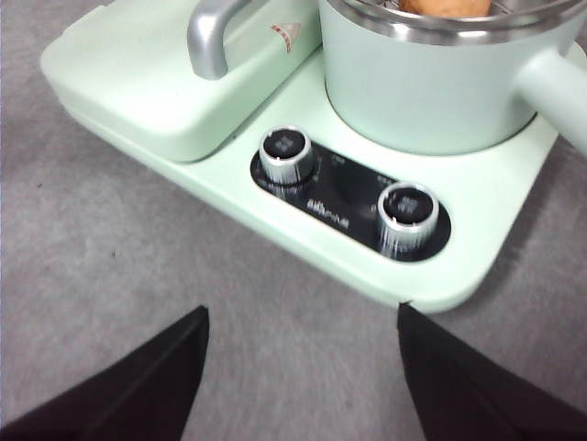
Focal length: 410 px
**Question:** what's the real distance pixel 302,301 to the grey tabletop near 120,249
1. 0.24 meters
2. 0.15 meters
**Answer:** 2.

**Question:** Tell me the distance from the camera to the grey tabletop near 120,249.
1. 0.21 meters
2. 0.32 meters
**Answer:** 2.

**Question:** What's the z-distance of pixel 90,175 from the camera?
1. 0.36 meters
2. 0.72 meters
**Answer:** 1.

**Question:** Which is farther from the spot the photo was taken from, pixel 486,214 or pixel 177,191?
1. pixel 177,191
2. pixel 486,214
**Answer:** 1.

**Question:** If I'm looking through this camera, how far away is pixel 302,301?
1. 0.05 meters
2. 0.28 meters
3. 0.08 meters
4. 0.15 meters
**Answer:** 2.

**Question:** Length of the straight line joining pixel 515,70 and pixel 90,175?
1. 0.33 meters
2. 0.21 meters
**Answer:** 1.

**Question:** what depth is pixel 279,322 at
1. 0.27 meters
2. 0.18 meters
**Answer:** 1.

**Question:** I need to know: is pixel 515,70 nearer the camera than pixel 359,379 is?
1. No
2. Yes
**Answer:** 2.

